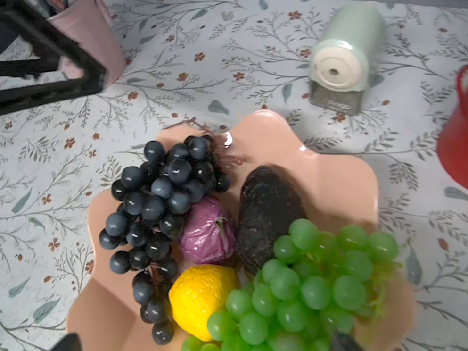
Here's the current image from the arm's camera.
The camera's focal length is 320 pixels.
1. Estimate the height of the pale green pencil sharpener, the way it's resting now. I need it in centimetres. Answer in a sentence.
I'd say 8.8 cm.
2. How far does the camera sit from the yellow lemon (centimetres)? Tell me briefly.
Roughly 23.9 cm.
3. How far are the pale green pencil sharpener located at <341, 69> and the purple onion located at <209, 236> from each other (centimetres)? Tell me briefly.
Straight line: 19.0 cm.
